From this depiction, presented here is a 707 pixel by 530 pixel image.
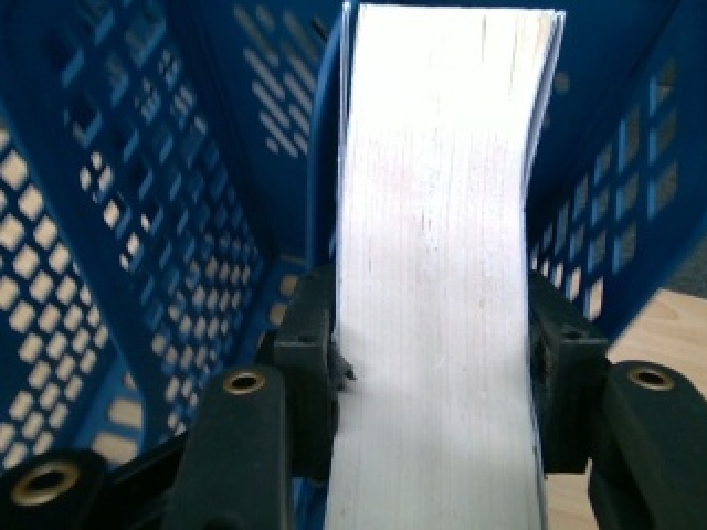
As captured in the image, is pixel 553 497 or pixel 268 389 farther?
pixel 553 497

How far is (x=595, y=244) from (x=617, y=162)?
0.029m

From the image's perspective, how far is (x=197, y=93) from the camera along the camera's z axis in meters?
0.208

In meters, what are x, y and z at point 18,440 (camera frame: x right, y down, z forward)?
(-0.179, 0.094, 0.263)

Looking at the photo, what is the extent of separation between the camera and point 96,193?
162 mm

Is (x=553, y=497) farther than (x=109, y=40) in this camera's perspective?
Yes

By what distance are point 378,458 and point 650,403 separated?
0.139 ft

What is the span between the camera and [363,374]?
0.278 ft

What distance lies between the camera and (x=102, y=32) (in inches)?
5.89

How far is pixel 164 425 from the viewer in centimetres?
24.6

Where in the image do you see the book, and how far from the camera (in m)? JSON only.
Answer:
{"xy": [442, 255], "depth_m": 0.088}

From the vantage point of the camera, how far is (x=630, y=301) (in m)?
0.124

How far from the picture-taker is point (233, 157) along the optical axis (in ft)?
0.829

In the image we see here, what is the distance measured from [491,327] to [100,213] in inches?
5.51

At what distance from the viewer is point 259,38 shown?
193 millimetres

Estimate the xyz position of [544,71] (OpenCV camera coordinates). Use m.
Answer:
(0.037, -0.038, 0.092)

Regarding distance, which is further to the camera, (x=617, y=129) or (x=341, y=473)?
(x=617, y=129)

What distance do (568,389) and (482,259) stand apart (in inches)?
1.05
